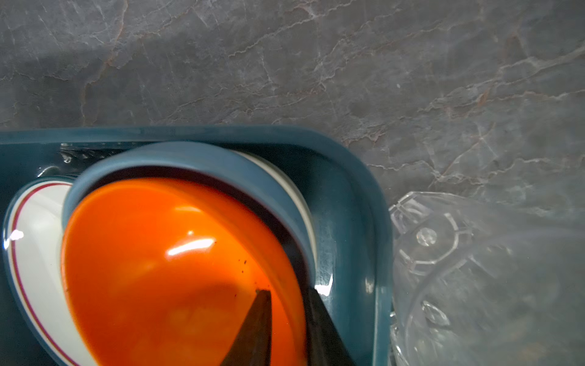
If only the left half of the picture were blacked out, would the orange bowl located at (169,254) be mostly blacked out too? -> yes
If the arm reached for the image centre instead of the orange bowl located at (169,254), which way would it need to shift to reach the orange bowl located at (169,254), right or left? -> left
